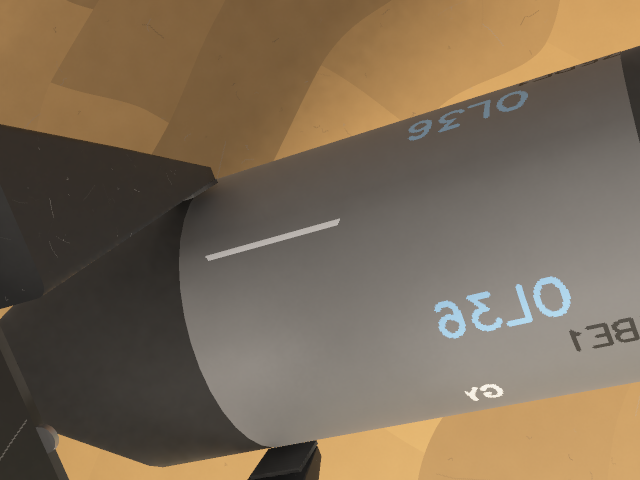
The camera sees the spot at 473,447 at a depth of 13.1 inches.
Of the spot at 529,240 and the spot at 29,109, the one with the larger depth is the spot at 29,109.
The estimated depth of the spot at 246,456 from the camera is 13.1 inches.
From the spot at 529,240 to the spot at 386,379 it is 1.9 inches.
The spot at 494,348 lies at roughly 7.8 inches from the camera.
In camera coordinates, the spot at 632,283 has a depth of 7.2 inches.
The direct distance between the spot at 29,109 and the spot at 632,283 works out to 9.5 inches.
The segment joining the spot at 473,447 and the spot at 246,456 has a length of 3.3 inches.
